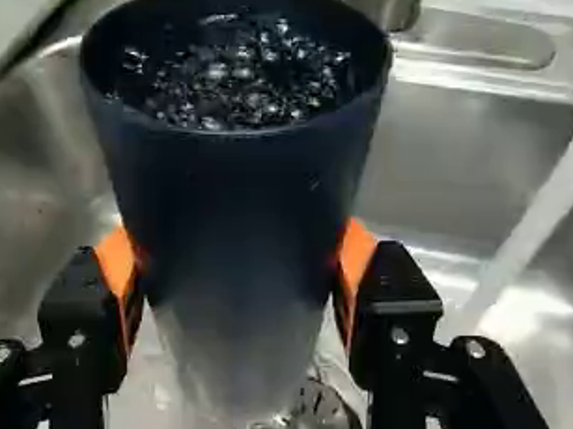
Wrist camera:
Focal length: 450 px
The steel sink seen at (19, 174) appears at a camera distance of 0.32 m.
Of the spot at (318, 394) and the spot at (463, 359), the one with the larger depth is the spot at (318, 394).
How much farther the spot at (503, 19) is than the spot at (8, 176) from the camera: 0.05 m.
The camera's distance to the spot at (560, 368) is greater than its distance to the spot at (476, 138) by 0.07 m.
